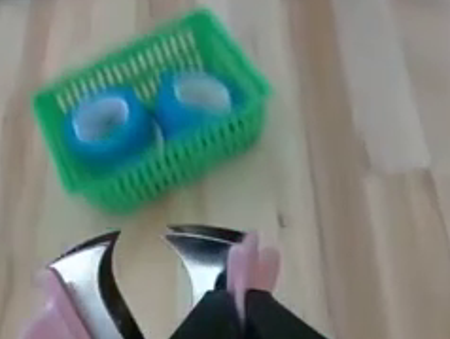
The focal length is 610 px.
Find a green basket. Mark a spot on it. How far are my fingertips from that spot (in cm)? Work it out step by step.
Where the fingertips would meet: at (242, 317), depth ≈ 11.0 cm
Green basket: at (188, 46), depth ≈ 47.8 cm
Forward = object depth - fingertip depth = 47.8 - 11.0 = 36.8 cm
Right of the fingertips ≈ -0.8 cm
Down from the fingertips ≈ -14.7 cm
Straight-line distance = sqrt(forward^2 + right^2 + down^2) = sqrt(36.8^2 + (-0.8)^2 + (-14.7)^2) = 39.6 cm
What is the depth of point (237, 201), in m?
0.434
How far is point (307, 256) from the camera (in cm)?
39.9
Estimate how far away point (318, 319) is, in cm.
37.4
